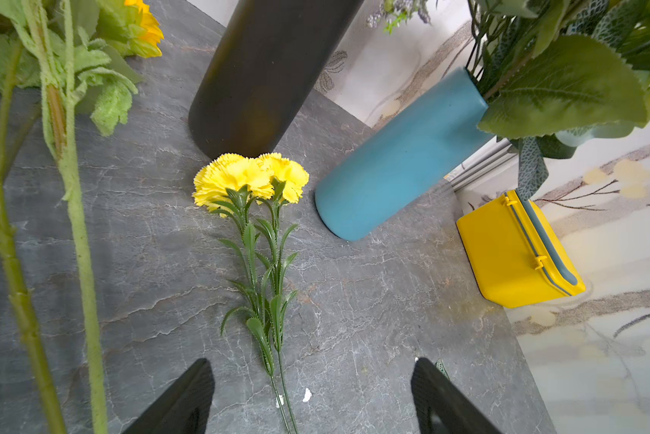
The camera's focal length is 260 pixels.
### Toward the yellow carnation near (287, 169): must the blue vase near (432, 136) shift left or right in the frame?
Left.

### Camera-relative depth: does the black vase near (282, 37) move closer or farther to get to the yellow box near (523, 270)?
Farther.

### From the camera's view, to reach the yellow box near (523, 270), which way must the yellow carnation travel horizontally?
Right.

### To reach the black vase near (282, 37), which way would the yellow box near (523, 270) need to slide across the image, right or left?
Left.

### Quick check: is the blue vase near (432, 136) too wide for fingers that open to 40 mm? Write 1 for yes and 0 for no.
1

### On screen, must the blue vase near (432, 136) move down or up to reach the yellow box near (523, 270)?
Down.

